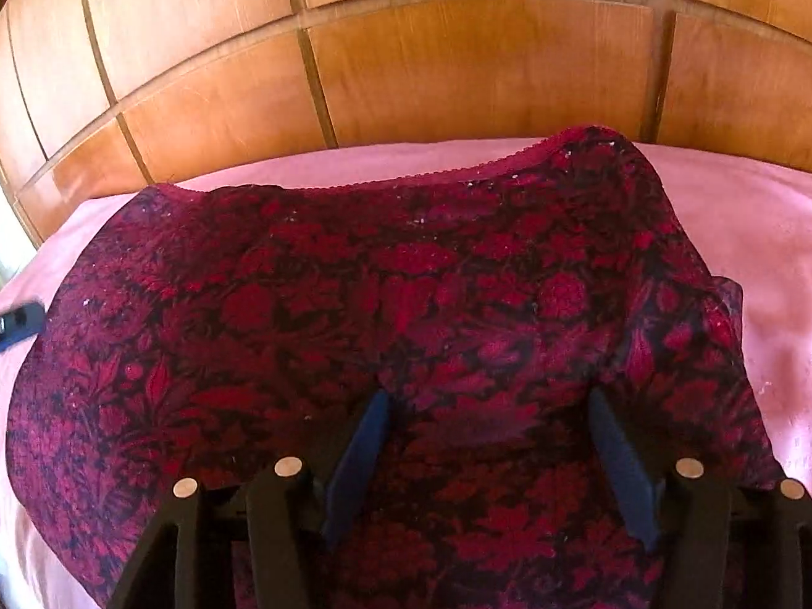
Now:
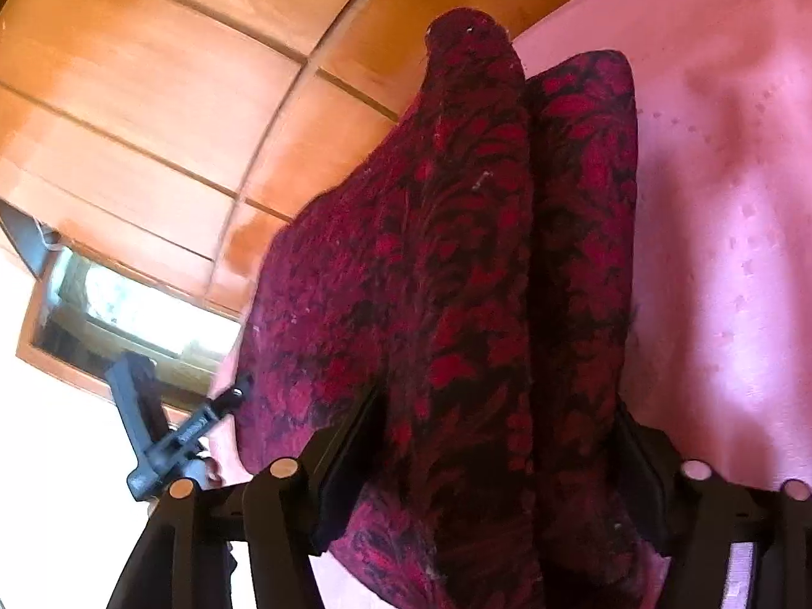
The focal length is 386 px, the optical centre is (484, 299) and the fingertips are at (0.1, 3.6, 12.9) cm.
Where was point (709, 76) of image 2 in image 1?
[769, 324]
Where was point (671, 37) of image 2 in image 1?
[729, 260]
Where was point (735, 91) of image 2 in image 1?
[790, 349]
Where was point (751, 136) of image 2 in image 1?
[800, 390]
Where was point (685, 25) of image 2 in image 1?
[741, 254]
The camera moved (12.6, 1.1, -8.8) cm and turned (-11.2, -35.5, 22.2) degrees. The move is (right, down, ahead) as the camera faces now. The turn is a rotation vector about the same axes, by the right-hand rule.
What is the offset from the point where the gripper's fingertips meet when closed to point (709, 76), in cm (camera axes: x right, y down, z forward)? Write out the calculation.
In image 1: (769, 324)
Lens distortion: too large to triangulate
Depth ≈ 13.4 cm
Right of the camera ≈ 10.5 cm
Down from the camera ≈ -10.3 cm
Offset = (right, down, depth) − fingertips = (10.5, -10.3, 13.4) − (0.1, 3.6, 12.9) = (10.4, -13.9, 0.5) cm
Between the fingers? no
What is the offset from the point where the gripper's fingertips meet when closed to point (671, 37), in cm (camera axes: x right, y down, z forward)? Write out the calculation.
In image 1: (729, 260)
Lens distortion: too large to triangulate
Depth ≈ 16.3 cm
Right of the camera ≈ 10.7 cm
Down from the camera ≈ -14.9 cm
Offset = (right, down, depth) − fingertips = (10.7, -14.9, 16.3) − (0.1, 3.6, 12.9) = (10.6, -18.5, 3.4) cm
Between the fingers? no
